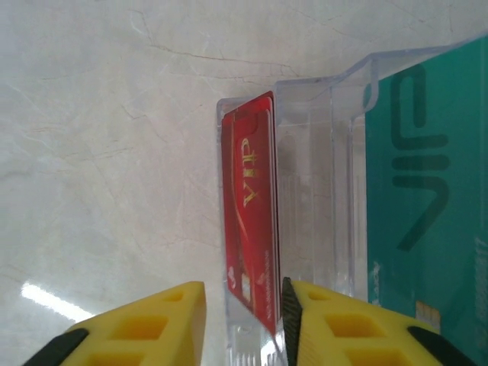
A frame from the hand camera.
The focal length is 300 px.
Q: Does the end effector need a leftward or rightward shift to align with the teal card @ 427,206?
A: right
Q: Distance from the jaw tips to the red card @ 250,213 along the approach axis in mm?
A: 38
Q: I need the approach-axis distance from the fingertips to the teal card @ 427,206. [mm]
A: 6
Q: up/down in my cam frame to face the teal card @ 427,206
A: up
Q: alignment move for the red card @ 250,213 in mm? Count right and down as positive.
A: [2, -7]
